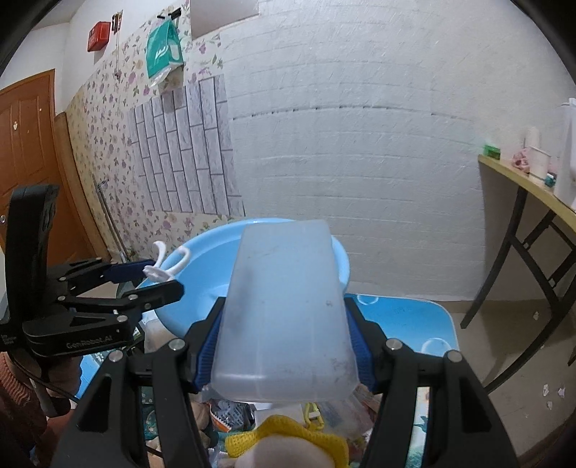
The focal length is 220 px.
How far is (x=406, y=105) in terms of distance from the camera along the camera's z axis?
1.658 feet

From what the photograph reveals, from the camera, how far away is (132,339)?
10.5cm

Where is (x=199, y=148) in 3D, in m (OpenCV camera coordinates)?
(-0.353, -0.388, 0.802)

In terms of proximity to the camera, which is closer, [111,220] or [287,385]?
[287,385]

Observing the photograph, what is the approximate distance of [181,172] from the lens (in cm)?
89.5

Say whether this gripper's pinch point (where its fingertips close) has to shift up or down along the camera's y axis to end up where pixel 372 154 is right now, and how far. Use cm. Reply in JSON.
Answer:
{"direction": "up", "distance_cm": 31.9}

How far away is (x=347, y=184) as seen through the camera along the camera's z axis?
713mm

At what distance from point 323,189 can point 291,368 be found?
722mm

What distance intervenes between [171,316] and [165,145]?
0.932 m

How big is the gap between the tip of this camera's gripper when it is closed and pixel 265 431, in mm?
118

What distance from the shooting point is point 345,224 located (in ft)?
2.598

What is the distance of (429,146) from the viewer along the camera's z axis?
546 mm

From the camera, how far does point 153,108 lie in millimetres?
744

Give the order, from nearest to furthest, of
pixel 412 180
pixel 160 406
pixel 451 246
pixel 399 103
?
pixel 160 406 < pixel 399 103 < pixel 412 180 < pixel 451 246

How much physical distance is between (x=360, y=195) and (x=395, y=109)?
0.322m

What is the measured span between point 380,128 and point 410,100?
144 millimetres

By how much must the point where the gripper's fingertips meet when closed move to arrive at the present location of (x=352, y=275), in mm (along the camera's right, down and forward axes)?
(282, 101, 774)

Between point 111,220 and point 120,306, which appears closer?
point 120,306

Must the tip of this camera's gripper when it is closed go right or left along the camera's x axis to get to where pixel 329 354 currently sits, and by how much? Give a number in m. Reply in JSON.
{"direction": "right", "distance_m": 0.017}

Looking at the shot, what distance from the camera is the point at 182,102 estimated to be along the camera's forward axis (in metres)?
0.702

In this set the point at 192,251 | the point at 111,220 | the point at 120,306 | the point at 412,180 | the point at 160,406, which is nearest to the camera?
the point at 160,406

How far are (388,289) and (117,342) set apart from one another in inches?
38.49

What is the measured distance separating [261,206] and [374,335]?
81.3 cm

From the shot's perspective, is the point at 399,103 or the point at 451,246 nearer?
the point at 399,103

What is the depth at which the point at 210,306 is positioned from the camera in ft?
1.081

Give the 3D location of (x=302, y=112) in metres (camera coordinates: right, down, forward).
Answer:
(0.054, -0.422, 0.624)

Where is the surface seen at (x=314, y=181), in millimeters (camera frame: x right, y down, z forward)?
(99, -214, 744)
